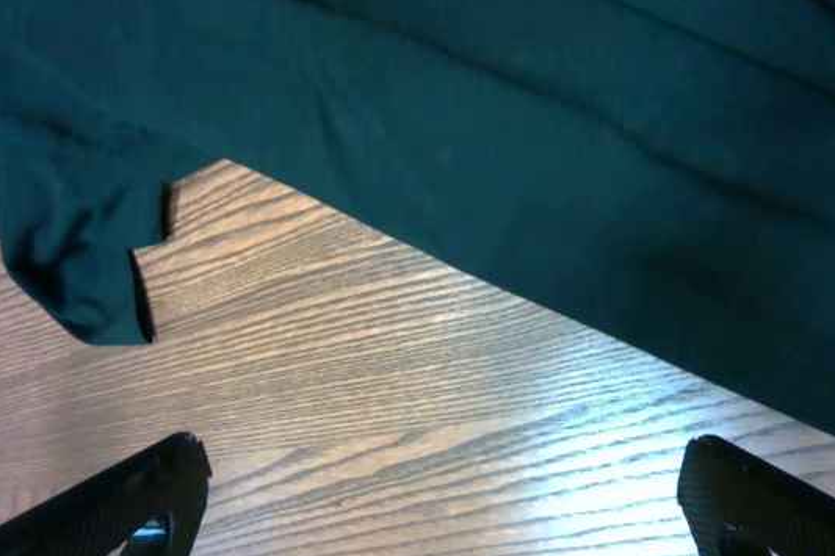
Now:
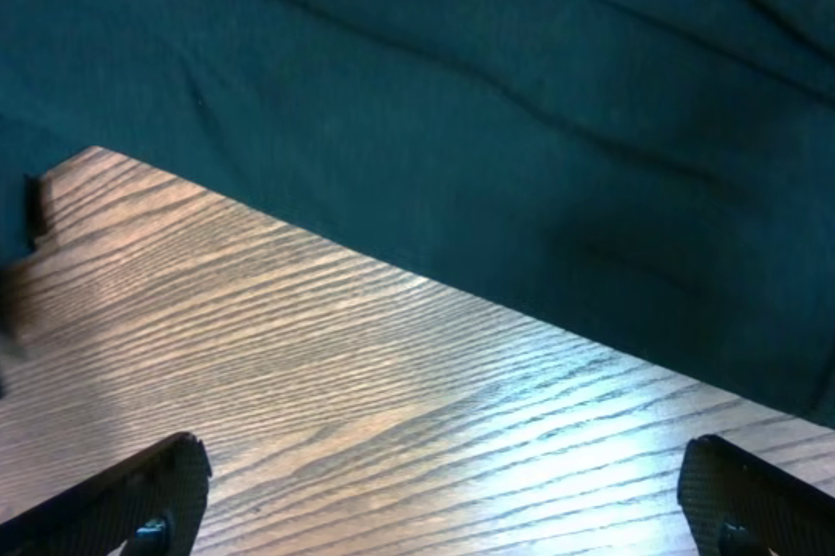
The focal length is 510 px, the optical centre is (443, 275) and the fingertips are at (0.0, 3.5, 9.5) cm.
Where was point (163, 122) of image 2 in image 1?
[292, 142]
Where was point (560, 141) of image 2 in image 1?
[669, 178]
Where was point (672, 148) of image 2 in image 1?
[786, 190]
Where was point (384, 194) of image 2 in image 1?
[490, 219]
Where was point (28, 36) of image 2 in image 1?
[185, 64]
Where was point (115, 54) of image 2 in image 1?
[258, 82]
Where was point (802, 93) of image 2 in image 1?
out of view
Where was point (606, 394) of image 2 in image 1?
[695, 424]
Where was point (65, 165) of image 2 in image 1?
[196, 175]
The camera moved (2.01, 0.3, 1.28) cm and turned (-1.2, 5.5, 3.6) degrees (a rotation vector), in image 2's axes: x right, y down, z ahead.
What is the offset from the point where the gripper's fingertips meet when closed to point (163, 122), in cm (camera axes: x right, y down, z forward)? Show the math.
Match in image 1: (292, 142)
Lens distortion: small
With the camera's turn undone = (292, 142) rotated by (1.2, -5.5, -3.6) degrees = (227, 137)
Disparity in x = 227 - 163 = 64 px
Pixels from centre = 227 - 443 = -216 px
Depth = (focal length × move right - pixels from centre × move ahead) / disparity = (510 × 2.01 - (-216) × 1.28) / 64 = (1025.1 - (-276.48)) / 64 = 1301.58 / 64 = 20.3 cm
Right of the camera ≈ -11.3 cm
Down from the camera ≈ -6.1 cm
From the fingertips = (right, down, depth) - fingertips = (-11.3, -6.1, 20.3) - (0.0, 3.5, 9.5) = (-11.3, -9.6, 10.8) cm
Between the fingers? no
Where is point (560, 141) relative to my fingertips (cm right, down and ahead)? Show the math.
Match in image 1: (669, 178)
Lens distortion: small
With the camera's turn undone = (669, 178) rotated by (1.2, -5.5, -3.6) degrees = (607, 159)
Disparity in x = 607 - 560 = 47 px
Pixels from centre = 607 - 443 = 164 px
Depth = (focal length × move right - pixels from centre × move ahead) / disparity = (510 × 2.01 - 164 × 1.28) / 47 = (1025.1 - 209.92) / 47 = 815.18 / 47 = 17.3 cm
Right of the camera = (x - centre x) × depth / focal length = (560 - 443) × 17.3 / 510 = 4.0 cm
Down from the camera = (y - centre y) × depth / focal length = (141 - 275) × 17.3 / 510 = -4.5 cm
From the fingertips = (right, down, depth) - fingertips = (4.0, -4.5, 17.3) - (0.0, 3.5, 9.5) = (4.0, -8.0, 7.8) cm
Between the fingers? no
